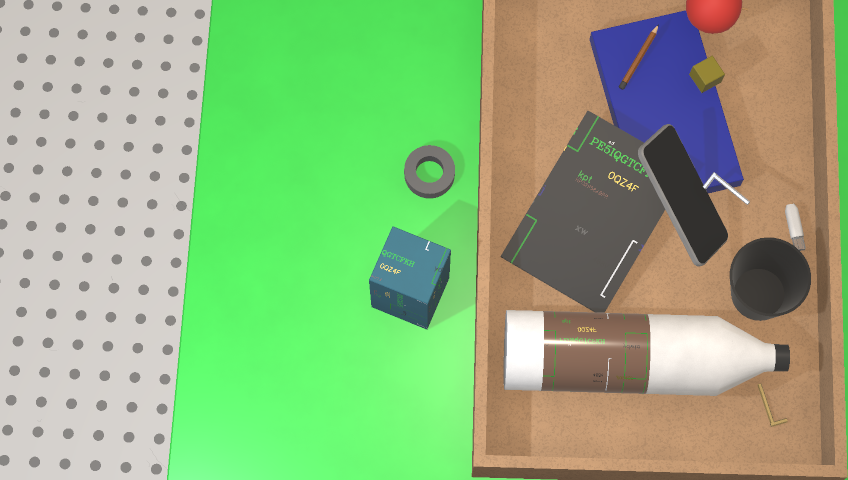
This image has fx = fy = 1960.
1. how about the box near 666,92, is it farther than 4 m from the camera
True or false?
False.
2. how about the book near 589,216, is it farther than 1 m from the camera
True or false?
True.
3. how about pixel 536,377, is it farther than 4 m from the camera
True or false?
False.
4. how about the hex key near 725,185, is it farther than 4.4 m from the camera
True or false?
False.
